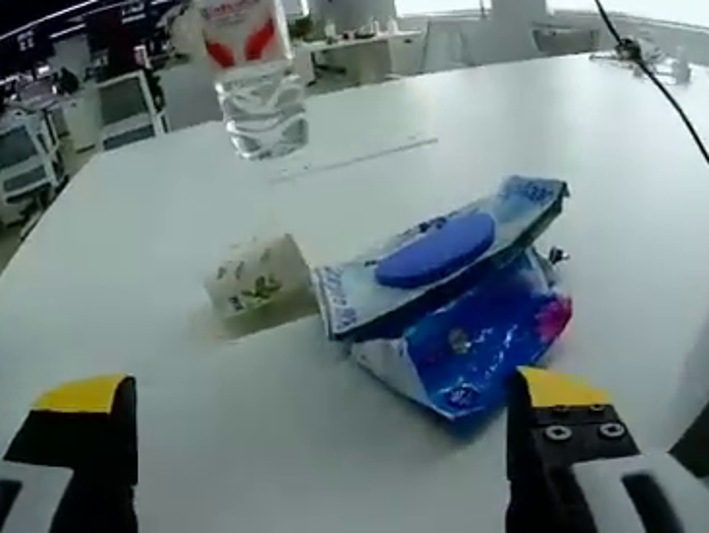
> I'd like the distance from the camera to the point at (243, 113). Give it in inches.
The camera is 9.2 in from the point at (243, 113).
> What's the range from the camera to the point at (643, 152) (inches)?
20.3 in, roughly.
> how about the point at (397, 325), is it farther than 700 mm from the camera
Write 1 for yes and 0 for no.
0
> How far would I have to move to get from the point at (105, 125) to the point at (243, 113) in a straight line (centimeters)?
266.1 cm
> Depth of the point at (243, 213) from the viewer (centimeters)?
It's roughly 52.3 cm from the lens.
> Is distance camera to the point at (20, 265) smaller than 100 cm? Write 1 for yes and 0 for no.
1
